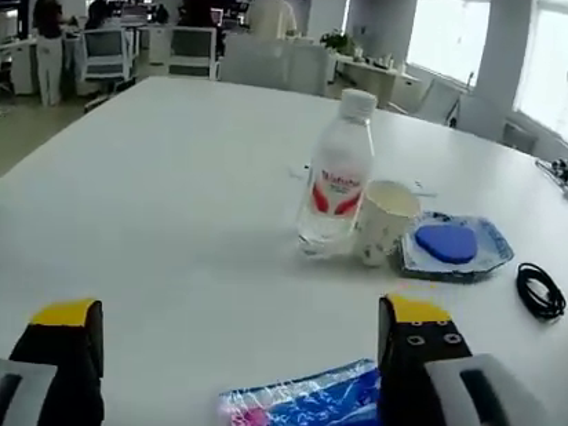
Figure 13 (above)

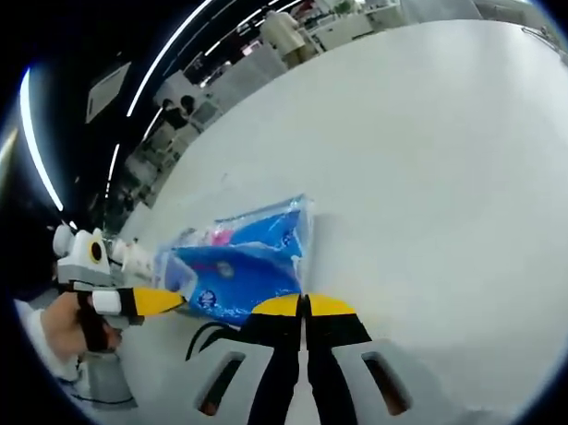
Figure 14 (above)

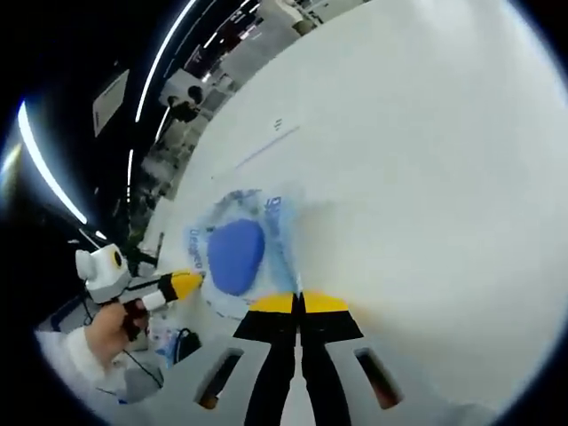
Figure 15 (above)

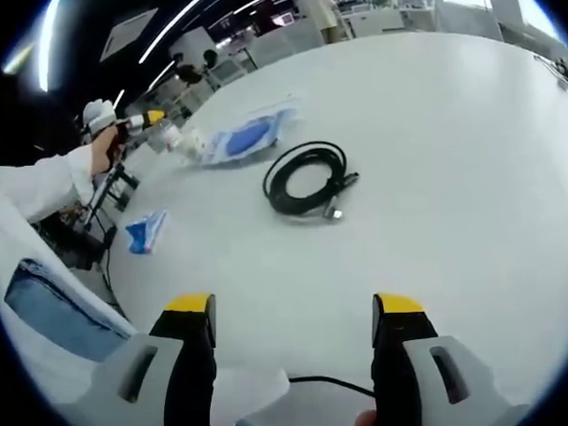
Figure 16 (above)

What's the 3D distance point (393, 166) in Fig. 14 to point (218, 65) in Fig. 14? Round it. 368 cm.
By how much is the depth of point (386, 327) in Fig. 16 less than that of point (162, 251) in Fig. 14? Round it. 26 cm.
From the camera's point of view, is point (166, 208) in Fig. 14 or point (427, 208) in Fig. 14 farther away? Point (166, 208) in Fig. 14.
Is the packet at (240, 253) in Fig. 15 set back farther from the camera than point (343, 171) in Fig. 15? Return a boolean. True
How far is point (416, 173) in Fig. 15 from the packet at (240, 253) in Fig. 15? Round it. 15 cm.
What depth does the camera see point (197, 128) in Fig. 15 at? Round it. 304 cm.
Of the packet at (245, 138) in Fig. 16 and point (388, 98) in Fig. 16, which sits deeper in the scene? The packet at (245, 138) in Fig. 16.
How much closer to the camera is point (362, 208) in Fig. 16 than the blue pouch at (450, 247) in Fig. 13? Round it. 15 cm.
